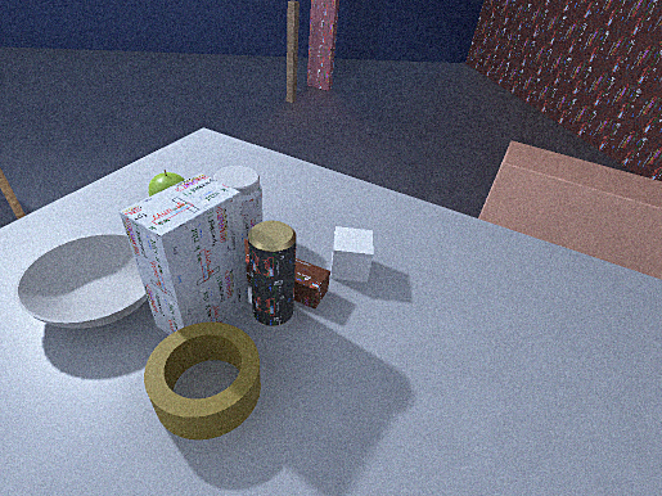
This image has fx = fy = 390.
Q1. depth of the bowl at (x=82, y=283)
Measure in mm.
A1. around 522 millimetres

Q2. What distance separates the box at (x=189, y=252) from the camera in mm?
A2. around 393 millimetres

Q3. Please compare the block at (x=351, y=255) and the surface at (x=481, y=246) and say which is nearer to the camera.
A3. the block at (x=351, y=255)

